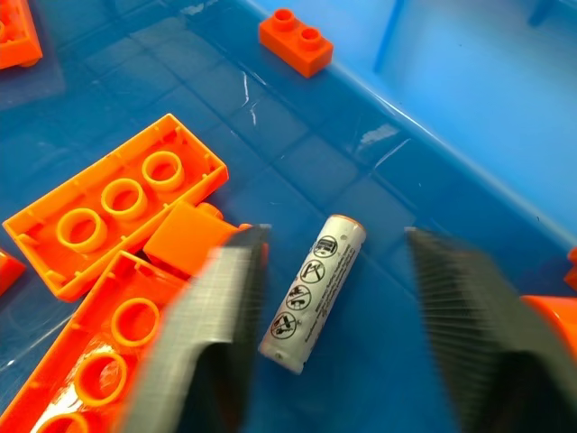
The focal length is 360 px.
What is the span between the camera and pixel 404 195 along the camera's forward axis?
140mm

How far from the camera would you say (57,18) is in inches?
6.80

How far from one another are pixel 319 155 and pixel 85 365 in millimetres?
109

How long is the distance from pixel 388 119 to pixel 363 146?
0.019m

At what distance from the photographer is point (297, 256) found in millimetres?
127

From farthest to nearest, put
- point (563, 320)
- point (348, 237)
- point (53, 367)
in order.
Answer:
1. point (348, 237)
2. point (53, 367)
3. point (563, 320)

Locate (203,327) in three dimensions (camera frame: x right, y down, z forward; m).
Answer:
(-0.014, 0.020, 0.063)

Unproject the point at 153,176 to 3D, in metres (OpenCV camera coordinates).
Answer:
(-0.047, -0.015, 0.129)

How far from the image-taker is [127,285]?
0.112 m

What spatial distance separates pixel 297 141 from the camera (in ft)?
0.490

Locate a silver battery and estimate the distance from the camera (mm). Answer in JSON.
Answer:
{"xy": [312, 293], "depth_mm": 113}

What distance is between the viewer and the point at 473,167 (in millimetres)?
146

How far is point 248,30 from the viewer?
17.8cm

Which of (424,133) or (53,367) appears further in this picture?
(424,133)

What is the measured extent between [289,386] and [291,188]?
0.229 ft

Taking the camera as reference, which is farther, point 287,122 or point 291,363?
point 287,122

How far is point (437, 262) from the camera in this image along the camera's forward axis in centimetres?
8.1

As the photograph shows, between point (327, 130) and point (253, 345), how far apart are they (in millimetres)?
106
